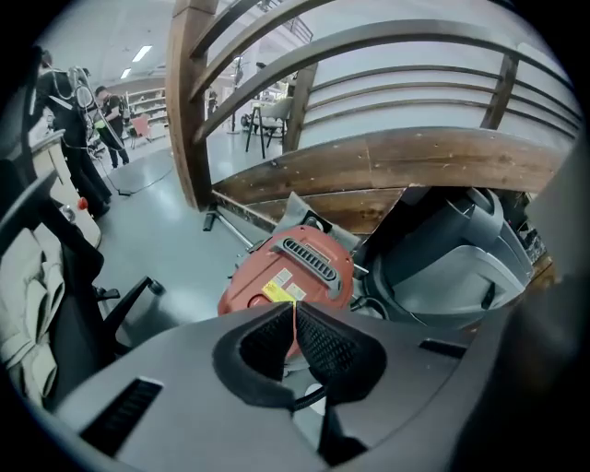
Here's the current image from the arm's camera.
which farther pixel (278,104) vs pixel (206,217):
pixel (278,104)
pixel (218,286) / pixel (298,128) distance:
194.4 cm
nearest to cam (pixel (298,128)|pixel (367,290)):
pixel (367,290)
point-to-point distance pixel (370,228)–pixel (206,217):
97.3 cm
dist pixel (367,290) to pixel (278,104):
200.3 cm
